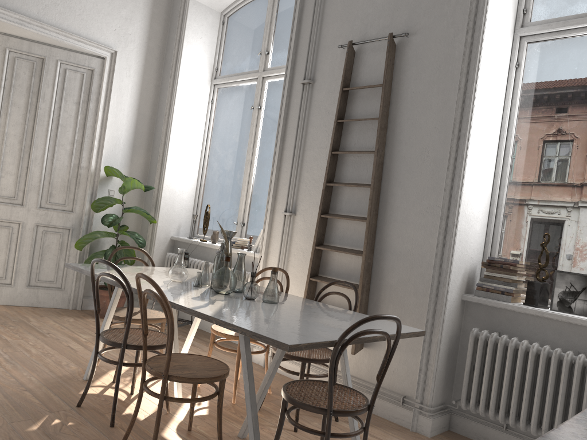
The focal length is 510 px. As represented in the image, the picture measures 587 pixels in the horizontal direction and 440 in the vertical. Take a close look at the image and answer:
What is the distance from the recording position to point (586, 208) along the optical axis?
3318 millimetres

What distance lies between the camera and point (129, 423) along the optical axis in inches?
105

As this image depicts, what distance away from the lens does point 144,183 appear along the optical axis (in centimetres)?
612

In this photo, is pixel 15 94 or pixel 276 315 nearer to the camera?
pixel 276 315

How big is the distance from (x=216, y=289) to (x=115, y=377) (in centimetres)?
113

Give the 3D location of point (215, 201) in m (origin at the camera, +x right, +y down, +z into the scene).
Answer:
(-0.92, -0.27, 6.01)

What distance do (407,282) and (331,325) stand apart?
1.17m

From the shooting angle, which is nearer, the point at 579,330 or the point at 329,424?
the point at 329,424

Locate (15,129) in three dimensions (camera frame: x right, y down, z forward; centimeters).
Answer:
(-293, -100, 536)

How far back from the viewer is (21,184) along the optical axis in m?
5.40

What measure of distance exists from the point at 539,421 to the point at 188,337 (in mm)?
2490

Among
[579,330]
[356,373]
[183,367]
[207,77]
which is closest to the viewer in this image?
[183,367]

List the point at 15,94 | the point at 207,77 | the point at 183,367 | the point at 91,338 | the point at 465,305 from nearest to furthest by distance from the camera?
the point at 183,367
the point at 465,305
the point at 91,338
the point at 15,94
the point at 207,77

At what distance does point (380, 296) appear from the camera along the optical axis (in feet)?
12.2

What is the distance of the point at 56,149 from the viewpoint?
5.51 meters

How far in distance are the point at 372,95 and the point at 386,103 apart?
0.67ft

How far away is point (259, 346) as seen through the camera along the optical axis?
4.49 meters

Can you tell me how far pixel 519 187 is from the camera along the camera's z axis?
3624 millimetres

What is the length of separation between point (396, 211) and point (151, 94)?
146 inches

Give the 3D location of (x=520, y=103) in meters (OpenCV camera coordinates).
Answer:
(1.64, -0.88, 3.68)

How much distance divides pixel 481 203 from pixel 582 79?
1.04 m

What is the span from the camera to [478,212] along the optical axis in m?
3.59
